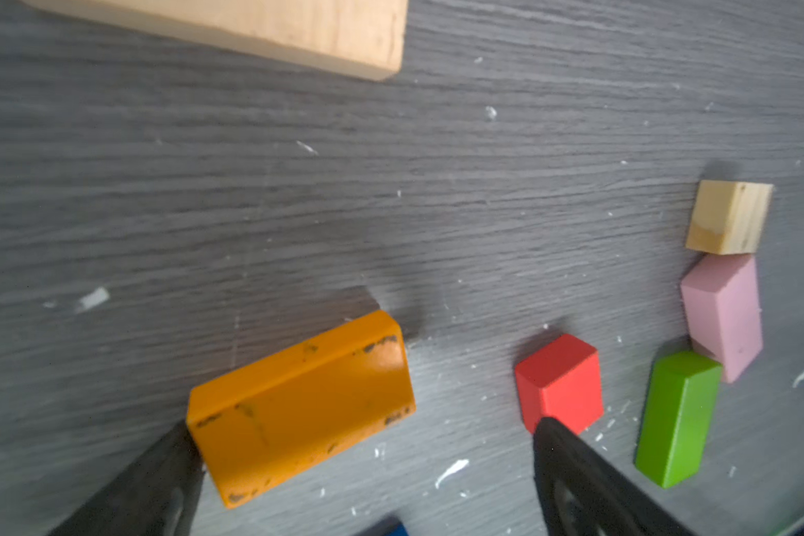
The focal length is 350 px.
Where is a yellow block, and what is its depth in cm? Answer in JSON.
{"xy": [295, 407], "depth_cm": 8.7}
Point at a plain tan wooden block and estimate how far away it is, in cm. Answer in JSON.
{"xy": [308, 5], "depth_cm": 7.3}
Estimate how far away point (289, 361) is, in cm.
9.2
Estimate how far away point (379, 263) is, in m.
0.106
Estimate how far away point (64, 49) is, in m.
0.071
